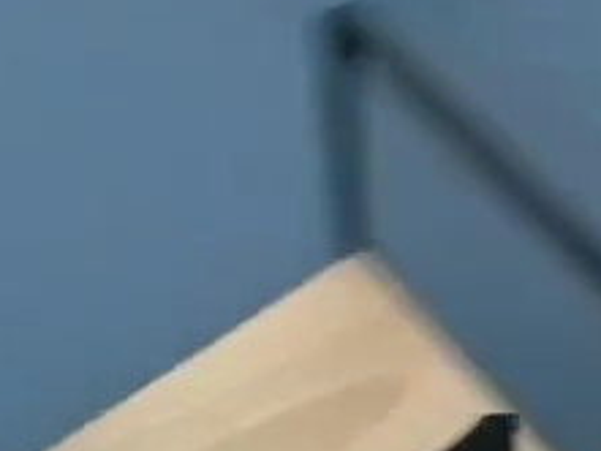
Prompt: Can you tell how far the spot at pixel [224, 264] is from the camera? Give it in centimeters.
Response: approximately 45.0 cm

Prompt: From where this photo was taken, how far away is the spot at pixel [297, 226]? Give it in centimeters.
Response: approximately 46.0 cm

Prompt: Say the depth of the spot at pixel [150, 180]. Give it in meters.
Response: approximately 0.485 m

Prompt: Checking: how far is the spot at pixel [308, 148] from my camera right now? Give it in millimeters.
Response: approximately 489 mm

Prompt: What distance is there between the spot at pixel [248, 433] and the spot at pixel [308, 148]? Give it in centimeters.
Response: approximately 18.6 cm

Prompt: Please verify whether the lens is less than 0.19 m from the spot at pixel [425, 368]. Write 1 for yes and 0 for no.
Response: 0

